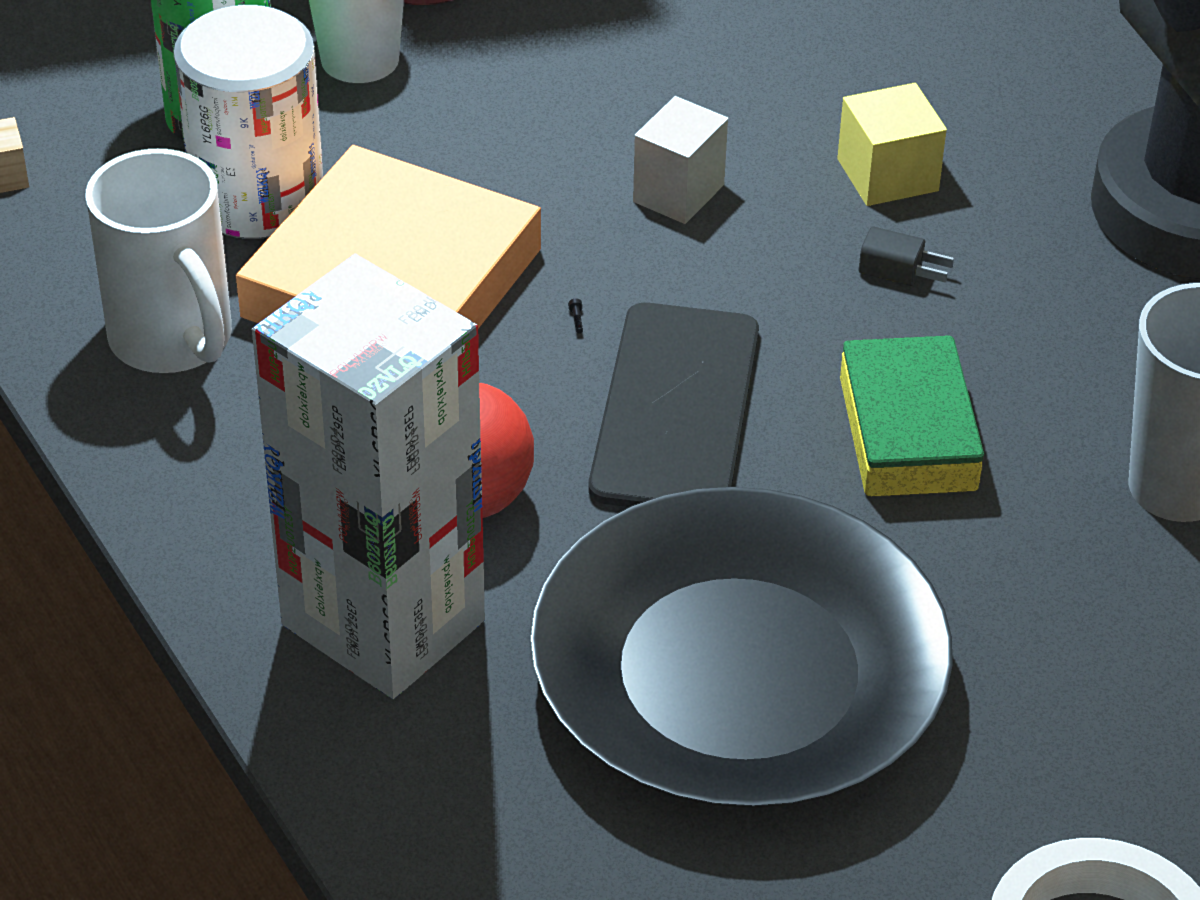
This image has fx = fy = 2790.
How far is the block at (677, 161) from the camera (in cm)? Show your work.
Real size: about 6.2 cm
Endpoints: (658, 211), (700, 107)
Apparent size = sqrt((700 - 658)^2 + (211 - 107)^2) = 112 px
Depth = focal length * real size / apparent size = 2790 * 6.2 / 112 = 154.4 cm
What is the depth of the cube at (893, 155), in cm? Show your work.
Real size: about 6.2 cm
Endpoints: (881, 90), (902, 198)
Apparent size = sqrt((902 - 881)^2 + (198 - 90)^2) = 110 px
Depth = focal length * real size / apparent size = 2790 * 6.2 / 110 = 157.3 cm
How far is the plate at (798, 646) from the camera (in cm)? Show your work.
Real size: about 19.6 cm
Endpoints: (532, 646), (951, 646)
Apparent size = 951 - 532 = 419 px
Depth = focal length * real size / apparent size = 2790 * 19.6 / 419 = 130.5 cm
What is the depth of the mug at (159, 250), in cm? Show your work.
Real size: about 11.6 cm
Endpoints: (145, 150), (177, 371)
Apparent size = sqrt((177 - 145)^2 + (371 - 150)^2) = 223 px
Depth = focal length * real size / apparent size = 2790 * 11.6 / 223 = 145.1 cm
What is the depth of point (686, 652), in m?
1.33
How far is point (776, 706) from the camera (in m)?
1.30
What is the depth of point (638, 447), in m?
1.42
